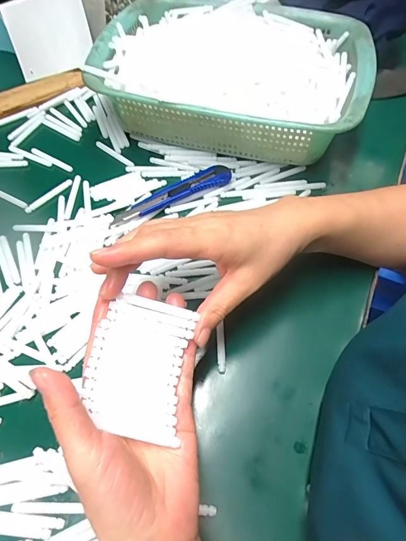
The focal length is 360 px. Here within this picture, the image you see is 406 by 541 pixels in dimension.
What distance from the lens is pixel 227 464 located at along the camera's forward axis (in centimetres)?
27.5

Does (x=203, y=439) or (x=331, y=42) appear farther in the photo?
(x=331, y=42)

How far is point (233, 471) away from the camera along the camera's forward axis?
0.897 feet

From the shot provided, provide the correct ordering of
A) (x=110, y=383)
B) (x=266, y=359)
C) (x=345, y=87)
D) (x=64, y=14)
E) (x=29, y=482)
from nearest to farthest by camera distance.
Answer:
(x=110, y=383) < (x=29, y=482) < (x=266, y=359) < (x=345, y=87) < (x=64, y=14)

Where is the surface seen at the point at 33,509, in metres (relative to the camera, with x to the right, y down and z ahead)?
(-0.118, 0.166, 0.252)

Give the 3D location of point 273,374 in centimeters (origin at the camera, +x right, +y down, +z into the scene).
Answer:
(6.0, 8.8, 30.5)

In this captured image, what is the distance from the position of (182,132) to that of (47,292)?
0.219 m

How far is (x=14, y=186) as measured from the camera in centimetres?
40.0

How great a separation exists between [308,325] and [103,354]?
0.191 meters

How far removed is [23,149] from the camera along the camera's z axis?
42.3 cm

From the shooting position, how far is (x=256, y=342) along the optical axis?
321 millimetres

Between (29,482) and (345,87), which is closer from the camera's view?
(29,482)

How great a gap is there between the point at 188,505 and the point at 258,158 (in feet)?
1.104

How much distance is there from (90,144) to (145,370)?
0.308 metres

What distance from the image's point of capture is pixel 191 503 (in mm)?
209

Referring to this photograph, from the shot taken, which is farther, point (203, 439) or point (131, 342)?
point (203, 439)

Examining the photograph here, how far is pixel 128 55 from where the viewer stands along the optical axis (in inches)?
16.00

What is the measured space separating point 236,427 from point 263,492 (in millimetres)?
48

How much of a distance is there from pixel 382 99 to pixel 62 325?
0.479 metres

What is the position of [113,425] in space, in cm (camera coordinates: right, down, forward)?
(-5.3, 9.2, 21.5)

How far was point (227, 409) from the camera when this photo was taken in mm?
289

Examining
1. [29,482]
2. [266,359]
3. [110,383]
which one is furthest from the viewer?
[266,359]

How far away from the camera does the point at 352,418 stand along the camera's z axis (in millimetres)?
230
